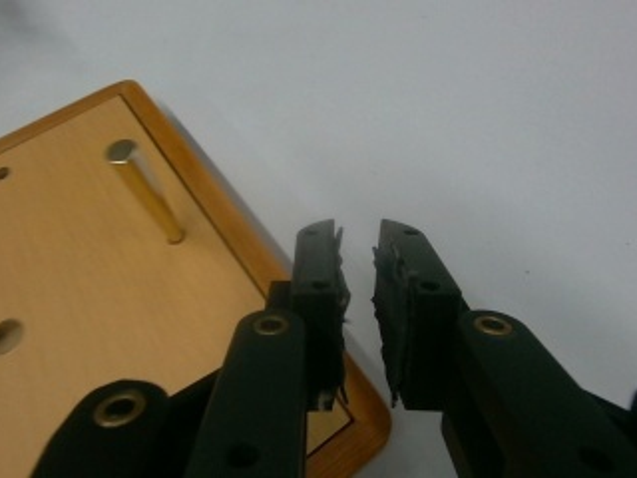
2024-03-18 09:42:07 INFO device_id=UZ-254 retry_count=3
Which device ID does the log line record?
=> The log line records the device ID UZ-254.
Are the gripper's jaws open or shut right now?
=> Slightly open
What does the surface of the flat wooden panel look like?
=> It has a light, smooth wood finish with a darker wooden border around it.
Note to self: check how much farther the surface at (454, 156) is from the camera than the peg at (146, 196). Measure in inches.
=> 2.3
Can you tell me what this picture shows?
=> A dark gripper is seen from above a plain pale surface, next to a wooden board with a shiny gold-coloured peg standing on it.
